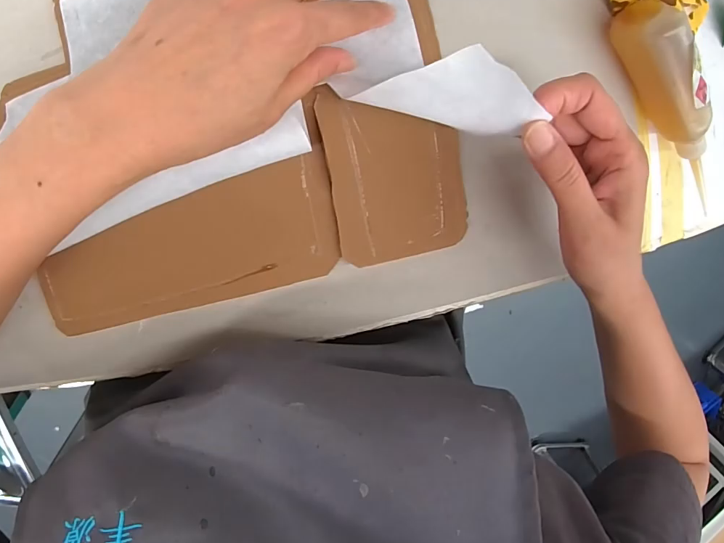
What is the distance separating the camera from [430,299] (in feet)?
0.897

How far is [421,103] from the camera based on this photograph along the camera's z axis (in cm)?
19.0

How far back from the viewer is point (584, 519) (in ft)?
0.586

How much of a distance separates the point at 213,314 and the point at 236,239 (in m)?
0.046

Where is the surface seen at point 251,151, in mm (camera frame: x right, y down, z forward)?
(-49, -55, 196)

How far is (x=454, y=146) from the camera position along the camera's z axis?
0.803ft

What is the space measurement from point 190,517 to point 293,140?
170 millimetres

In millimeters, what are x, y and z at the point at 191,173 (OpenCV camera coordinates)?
(-78, -46, 194)

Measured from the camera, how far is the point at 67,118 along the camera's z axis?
0.411 ft

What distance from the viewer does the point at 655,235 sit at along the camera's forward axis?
0.316 m

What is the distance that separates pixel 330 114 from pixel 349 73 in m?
0.024

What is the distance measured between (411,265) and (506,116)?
0.106m

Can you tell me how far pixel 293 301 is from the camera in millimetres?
248

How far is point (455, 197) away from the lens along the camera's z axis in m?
0.254

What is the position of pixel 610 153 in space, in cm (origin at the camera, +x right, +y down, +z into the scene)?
(12.3, -5.4, 18.6)

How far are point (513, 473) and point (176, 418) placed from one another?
0.148 meters

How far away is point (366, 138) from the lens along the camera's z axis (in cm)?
22.6
